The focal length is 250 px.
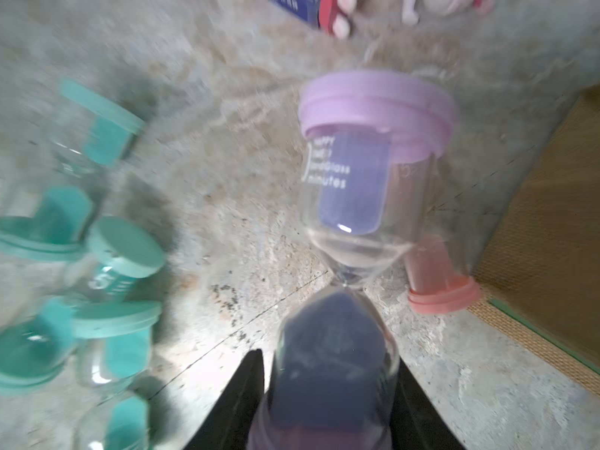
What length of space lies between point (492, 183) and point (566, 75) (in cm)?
10.3

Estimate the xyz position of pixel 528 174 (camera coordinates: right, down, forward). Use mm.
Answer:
(176, -36, 179)

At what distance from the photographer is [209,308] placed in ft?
0.614

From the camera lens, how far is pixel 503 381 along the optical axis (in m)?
0.179

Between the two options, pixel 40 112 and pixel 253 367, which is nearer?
pixel 253 367

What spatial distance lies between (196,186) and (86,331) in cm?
10.2

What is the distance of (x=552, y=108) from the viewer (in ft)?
0.591

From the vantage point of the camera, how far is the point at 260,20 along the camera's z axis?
0.189 metres

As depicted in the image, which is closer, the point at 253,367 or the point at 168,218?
the point at 253,367

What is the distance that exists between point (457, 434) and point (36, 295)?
0.315 metres

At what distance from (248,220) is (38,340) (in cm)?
14.6

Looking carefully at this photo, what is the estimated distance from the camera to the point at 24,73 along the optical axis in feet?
0.633

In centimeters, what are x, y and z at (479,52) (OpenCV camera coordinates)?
(14.0, -12.5, 18.4)

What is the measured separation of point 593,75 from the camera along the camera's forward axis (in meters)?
0.180

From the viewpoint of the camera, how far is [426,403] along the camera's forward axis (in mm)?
65

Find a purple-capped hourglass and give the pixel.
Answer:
(368, 171)

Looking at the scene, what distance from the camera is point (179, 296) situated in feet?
0.617

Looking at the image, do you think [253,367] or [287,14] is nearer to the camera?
[253,367]
